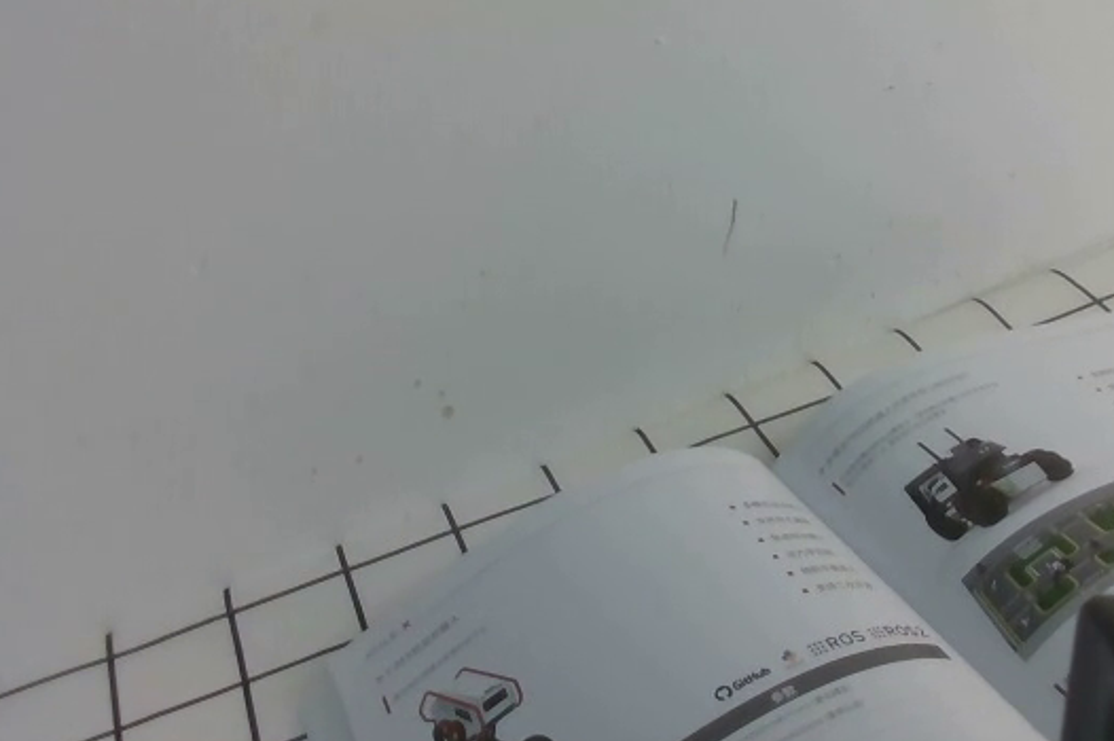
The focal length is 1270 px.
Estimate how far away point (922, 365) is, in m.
0.58
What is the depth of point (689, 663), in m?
0.44
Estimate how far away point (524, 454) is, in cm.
60.6
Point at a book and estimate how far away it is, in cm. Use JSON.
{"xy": [725, 655], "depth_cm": 44.2}
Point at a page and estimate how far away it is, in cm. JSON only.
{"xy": [678, 672], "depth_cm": 44.1}
